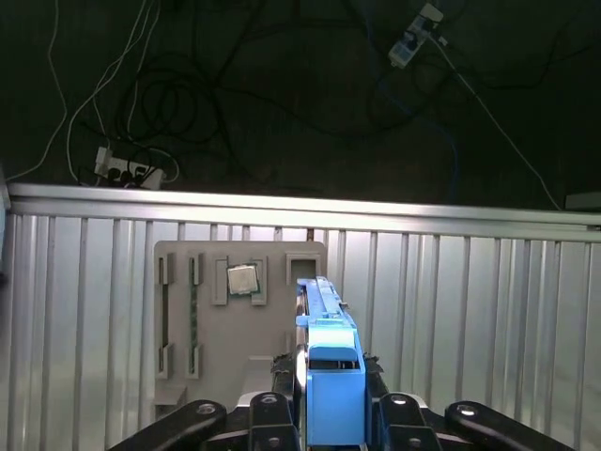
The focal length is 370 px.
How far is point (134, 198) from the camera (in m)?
0.449
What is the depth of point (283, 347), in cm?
44.8
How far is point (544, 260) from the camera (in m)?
0.467
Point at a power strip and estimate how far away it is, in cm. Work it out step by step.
Pixel: (107, 163)
Opposite edges: (96, 159), (161, 184)
Span in the image = √((161 - 96)² + (184 - 159)²) = 70 px
Actual span ≈ 23.6 cm
Distance = focal length · actual span / span in the image = 370 · 23.6 / 70 = 124.7 cm
